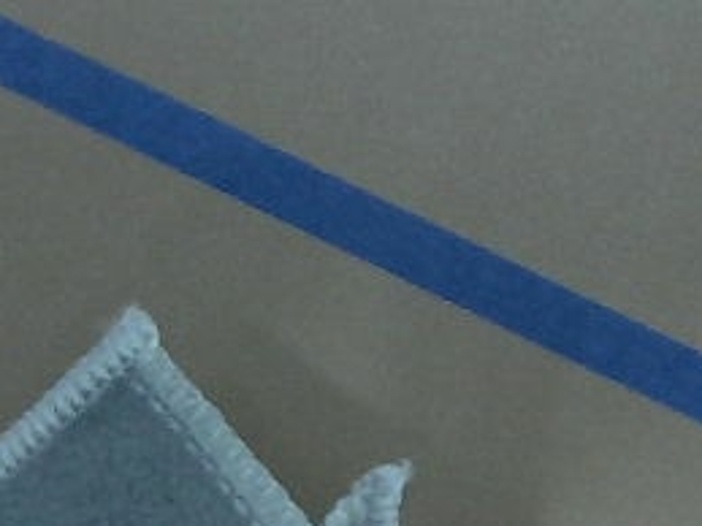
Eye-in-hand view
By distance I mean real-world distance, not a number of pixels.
**Question:** how far apart point column 573, row 142 and point column 69, row 405
Round it.
**Answer:** That's roughly 9 cm.

**Question:** Where along the depth axis is point column 69, row 405, counting from the camera? Round it.
**Answer:** Somewhere near 20 cm.

**Question:** Between point column 416, row 267 and point column 603, row 524, what's the distance? Round it.
**Answer:** Around 5 cm.

**Question:** In this picture, how far from the camera is point column 207, row 356? Round it.
**Answer:** Somewhere near 21 cm.

**Question:** Find the depth of point column 603, row 524. Round it.
**Answer:** Depth: 20 cm.

**Question:** Is the separation between point column 573, row 142 and the camera under 8.8 cm? Return a boolean.
**Answer:** False

**Question:** Tell me how far into the scene point column 71, row 107 sits, measured from the camera. Round it.
**Answer:** About 21 cm.

